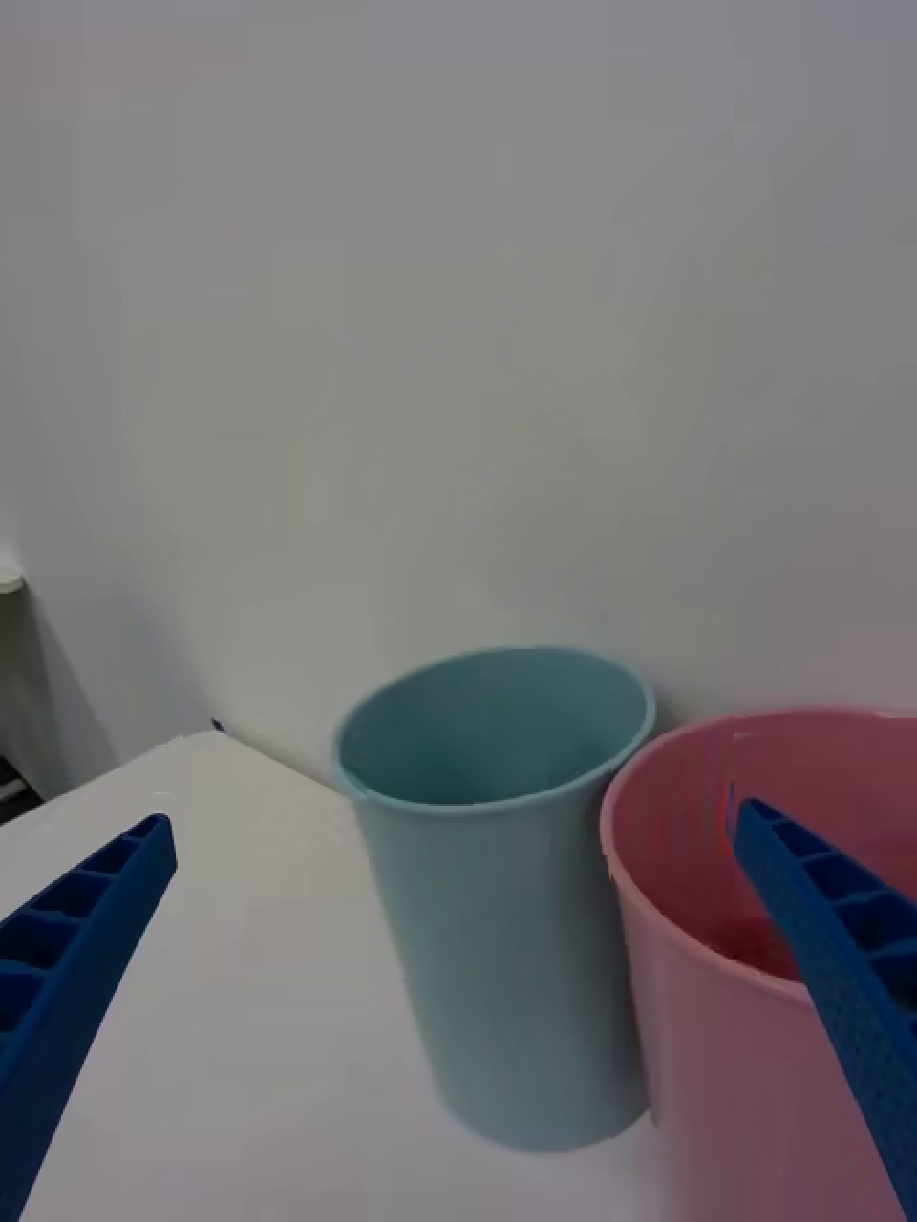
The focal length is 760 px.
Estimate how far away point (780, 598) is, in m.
0.35
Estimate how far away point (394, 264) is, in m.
0.45
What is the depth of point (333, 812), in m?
0.71
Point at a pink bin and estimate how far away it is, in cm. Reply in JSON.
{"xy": [707, 993], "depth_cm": 22.7}
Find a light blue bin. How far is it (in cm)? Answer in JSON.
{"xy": [495, 917], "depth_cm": 34.2}
